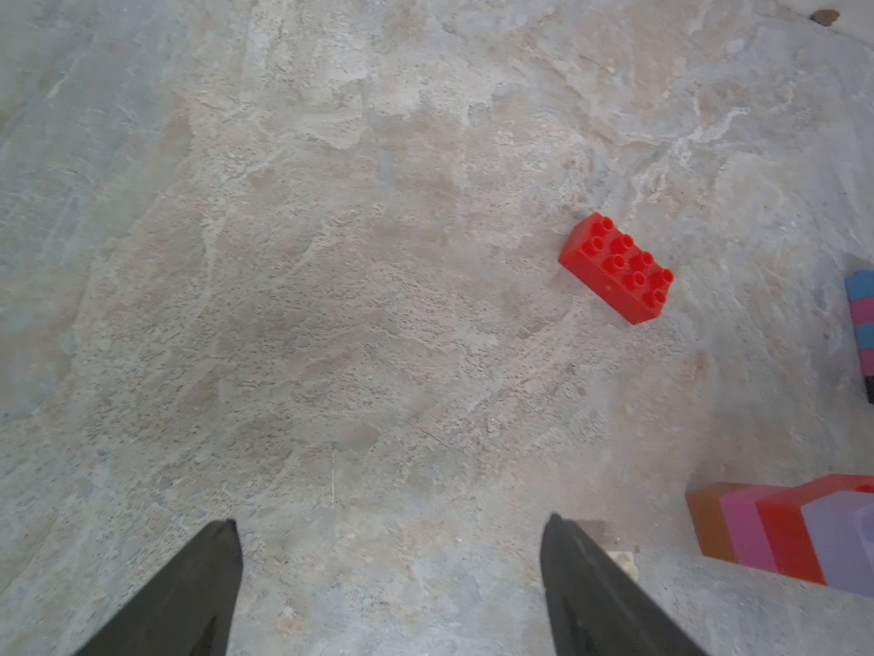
Query: How far is the lilac brick at pixel 858,525 from where the fingertips are in centimetres?
Result: Straight-line range from the fingertips to the lilac brick at pixel 858,525: 20.9 cm.
